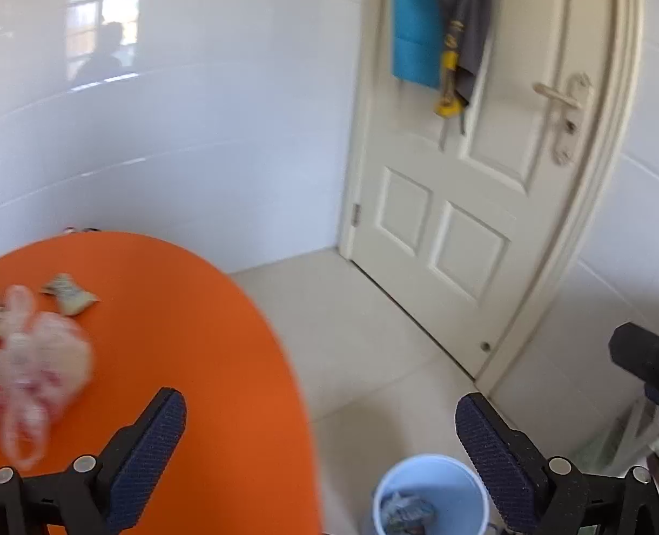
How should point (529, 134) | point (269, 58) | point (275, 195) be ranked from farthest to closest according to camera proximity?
point (275, 195) → point (269, 58) → point (529, 134)

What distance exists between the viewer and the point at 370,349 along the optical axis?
1090 millimetres

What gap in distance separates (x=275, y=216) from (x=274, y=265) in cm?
24.5

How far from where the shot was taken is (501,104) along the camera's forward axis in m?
0.69

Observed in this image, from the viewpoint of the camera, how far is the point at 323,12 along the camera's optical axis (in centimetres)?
82.9

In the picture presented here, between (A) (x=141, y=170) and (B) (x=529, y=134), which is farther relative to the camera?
(A) (x=141, y=170)

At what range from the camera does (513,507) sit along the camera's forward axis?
6.3 centimetres

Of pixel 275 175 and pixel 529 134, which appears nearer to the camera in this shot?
pixel 529 134

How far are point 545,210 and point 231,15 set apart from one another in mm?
993

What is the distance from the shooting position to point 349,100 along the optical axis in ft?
3.48

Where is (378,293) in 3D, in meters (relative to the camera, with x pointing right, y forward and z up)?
(0.192, 1.302, -0.103)

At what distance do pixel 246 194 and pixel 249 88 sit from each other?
0.37 meters

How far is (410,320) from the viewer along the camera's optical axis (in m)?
1.20

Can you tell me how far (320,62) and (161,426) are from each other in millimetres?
1108

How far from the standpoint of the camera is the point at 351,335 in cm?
113.1

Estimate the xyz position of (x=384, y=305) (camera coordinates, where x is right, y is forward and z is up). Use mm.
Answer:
(211, 1257, -145)

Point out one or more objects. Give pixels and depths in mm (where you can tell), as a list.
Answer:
- crumpled clear plastic bag (40, 364)
- light blue plastic bin (429, 510)
- pale tiled floor (372, 332): 1150 mm

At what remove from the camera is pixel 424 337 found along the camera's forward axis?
1.15 m
